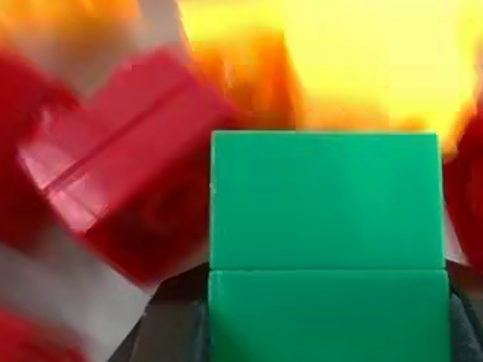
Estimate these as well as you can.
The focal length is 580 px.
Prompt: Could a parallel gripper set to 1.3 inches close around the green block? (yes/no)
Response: Yes.

